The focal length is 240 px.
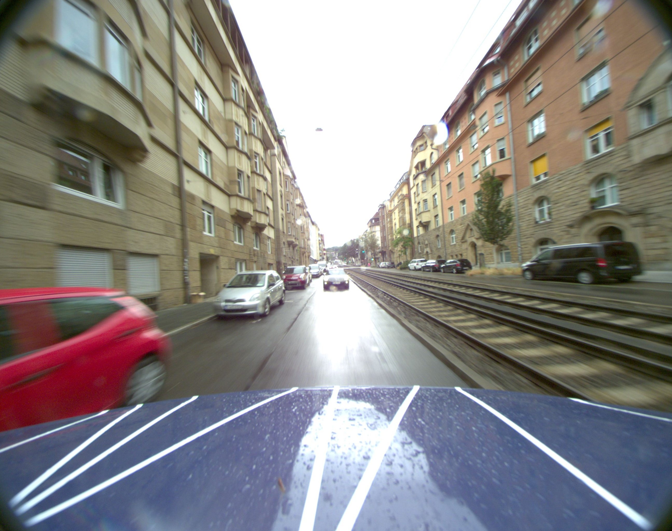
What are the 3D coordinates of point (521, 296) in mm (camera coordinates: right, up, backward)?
(6929, -1066, -8881)

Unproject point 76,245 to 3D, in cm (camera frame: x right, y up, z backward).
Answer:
(-683, 59, -618)

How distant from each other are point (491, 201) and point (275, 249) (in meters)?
21.0

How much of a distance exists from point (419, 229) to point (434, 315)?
41409mm

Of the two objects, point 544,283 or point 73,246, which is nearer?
point 73,246

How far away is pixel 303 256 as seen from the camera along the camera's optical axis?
50847 mm

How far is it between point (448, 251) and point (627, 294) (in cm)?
2591

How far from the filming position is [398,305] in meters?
9.09

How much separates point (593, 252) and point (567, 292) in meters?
2.85

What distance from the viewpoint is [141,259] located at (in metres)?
8.42

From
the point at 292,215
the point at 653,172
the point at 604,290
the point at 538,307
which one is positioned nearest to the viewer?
the point at 538,307

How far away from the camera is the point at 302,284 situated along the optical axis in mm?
16189

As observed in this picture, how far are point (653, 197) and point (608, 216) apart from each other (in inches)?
82.2

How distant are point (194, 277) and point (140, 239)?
11.0ft

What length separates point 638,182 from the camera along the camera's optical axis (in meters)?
12.5

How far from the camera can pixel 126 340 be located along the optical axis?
2581mm

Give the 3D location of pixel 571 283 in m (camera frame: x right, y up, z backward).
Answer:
(12.01, -0.79, -12.10)

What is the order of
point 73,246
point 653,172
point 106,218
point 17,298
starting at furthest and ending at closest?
point 653,172 > point 106,218 > point 73,246 > point 17,298

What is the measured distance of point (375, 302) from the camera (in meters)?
9.62

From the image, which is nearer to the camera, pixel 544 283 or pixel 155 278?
pixel 155 278

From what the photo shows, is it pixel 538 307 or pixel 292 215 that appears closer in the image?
pixel 538 307

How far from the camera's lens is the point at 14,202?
5010mm

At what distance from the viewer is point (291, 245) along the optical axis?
37562 mm
